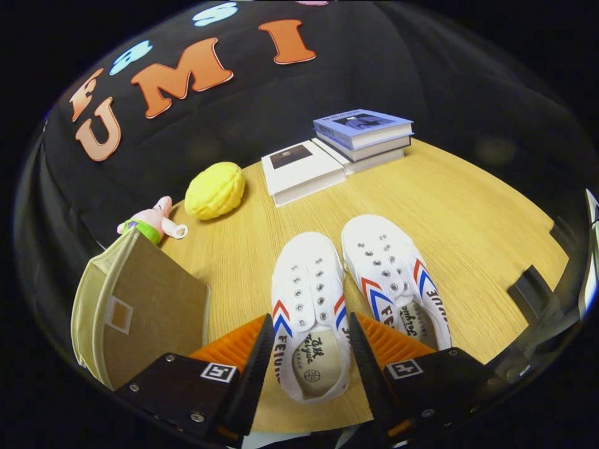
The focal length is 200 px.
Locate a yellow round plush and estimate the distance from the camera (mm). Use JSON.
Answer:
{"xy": [215, 190], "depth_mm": 410}

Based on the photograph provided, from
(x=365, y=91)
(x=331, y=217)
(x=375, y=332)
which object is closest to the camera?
(x=375, y=332)

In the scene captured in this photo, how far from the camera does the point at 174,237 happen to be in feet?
1.565

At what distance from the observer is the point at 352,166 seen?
0.414m

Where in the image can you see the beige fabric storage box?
(139,308)

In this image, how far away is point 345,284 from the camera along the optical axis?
239mm

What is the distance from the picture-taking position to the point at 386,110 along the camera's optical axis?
0.686 m

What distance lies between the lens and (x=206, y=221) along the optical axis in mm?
481

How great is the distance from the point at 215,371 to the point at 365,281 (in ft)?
0.570

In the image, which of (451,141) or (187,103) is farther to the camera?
(451,141)

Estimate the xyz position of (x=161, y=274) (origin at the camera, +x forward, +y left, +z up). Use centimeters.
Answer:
(20.8, 17.4, -6.9)

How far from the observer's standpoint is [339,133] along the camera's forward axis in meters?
0.391

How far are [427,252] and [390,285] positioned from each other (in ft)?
0.313

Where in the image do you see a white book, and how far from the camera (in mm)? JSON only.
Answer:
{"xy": [301, 169], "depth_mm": 440}

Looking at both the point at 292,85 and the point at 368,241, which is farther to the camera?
the point at 292,85

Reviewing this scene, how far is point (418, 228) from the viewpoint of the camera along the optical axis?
26.8cm

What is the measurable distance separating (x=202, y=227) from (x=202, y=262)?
136 mm

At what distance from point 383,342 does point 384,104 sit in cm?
93.2

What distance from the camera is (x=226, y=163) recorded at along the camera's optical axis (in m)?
0.483

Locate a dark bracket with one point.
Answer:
[532, 293]

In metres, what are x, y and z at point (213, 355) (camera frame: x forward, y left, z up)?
(0.080, 0.047, -0.079)
